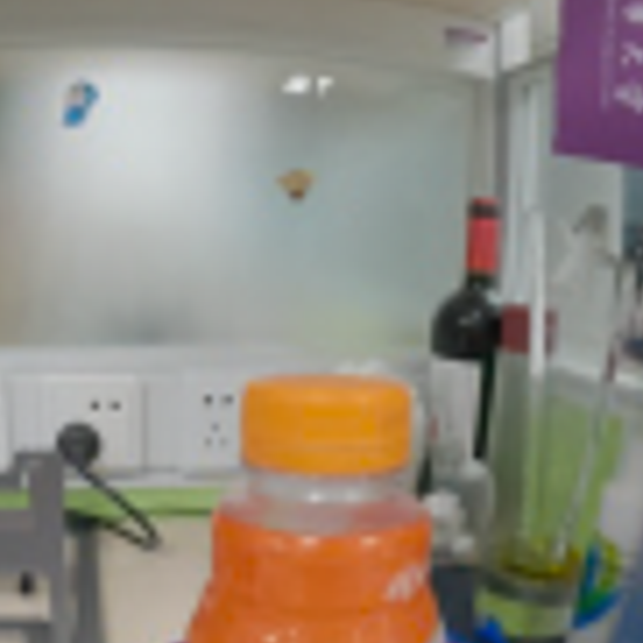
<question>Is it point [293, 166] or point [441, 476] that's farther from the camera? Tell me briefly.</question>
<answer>Of the two, point [293, 166] and point [441, 476], the farther is point [293, 166].</answer>
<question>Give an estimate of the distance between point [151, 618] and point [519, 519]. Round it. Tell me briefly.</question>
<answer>From point [151, 618] to point [519, 519] it is 10 in.</answer>
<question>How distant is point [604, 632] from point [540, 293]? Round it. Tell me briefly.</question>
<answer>Taking depth into account, point [540, 293] and point [604, 632] are 8 in apart.</answer>
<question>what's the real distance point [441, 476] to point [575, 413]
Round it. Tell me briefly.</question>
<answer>Taking depth into account, point [441, 476] and point [575, 413] are 4 in apart.</answer>
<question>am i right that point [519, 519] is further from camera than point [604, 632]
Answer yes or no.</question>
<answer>Yes.</answer>
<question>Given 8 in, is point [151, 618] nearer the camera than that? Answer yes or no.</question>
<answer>No.</answer>
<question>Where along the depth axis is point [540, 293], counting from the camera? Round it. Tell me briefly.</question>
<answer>Seen from the camera, point [540, 293] lies at a depth of 15 in.</answer>
